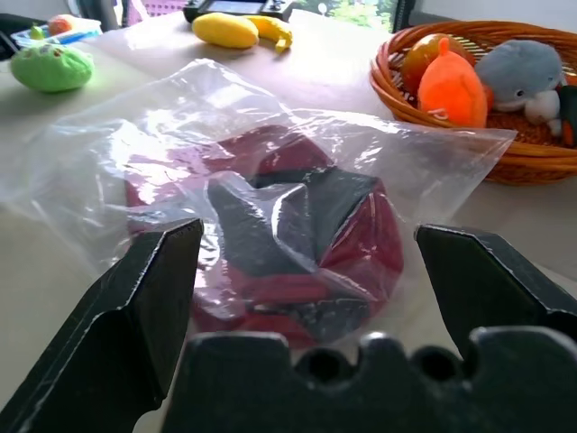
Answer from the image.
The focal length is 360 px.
1. Order the spot at pixel <378, 325> and the spot at pixel <233, 54> by distance to the camera: which is closest?
The spot at pixel <378, 325>
2. Need depth of the spot at pixel <164, 230> from the camera.
3.2 inches
3. Calculate the distance from the spot at pixel <164, 230> to the spot at pixel <40, 50>.
18.5 inches
